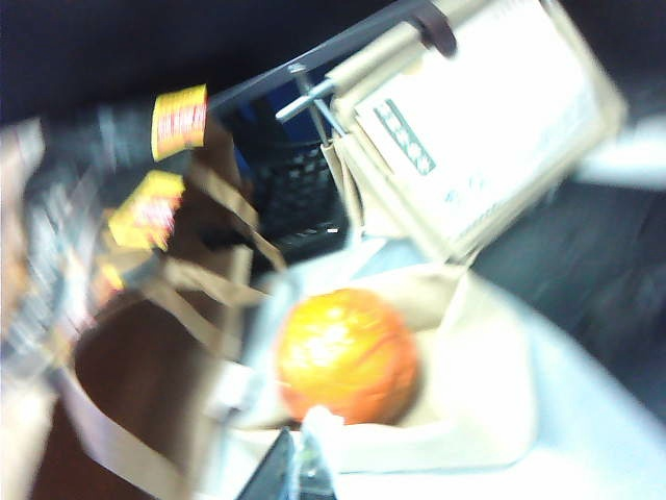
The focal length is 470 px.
the orange seen at (346,355) distance from lens (mm) = 232
the surface at (172,290) / the orange seen at (346,355) distance (mm) = 144
measured distance the surface at (530,399) to the surface at (510,125) (mm) = 189
